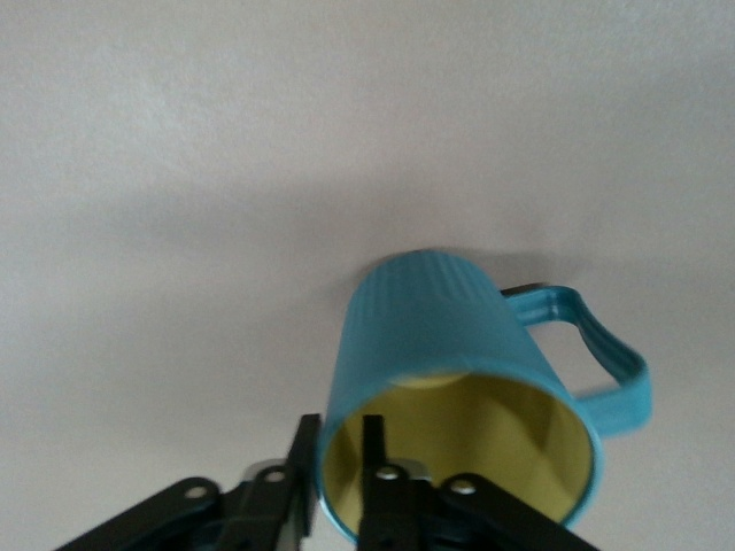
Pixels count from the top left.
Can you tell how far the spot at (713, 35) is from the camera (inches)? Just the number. 6.3
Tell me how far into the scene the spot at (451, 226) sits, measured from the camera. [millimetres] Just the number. 198
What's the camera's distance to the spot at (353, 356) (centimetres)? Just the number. 15.4
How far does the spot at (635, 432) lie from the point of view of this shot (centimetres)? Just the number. 22.6
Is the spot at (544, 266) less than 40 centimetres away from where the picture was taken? Yep
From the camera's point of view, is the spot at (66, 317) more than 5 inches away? Yep
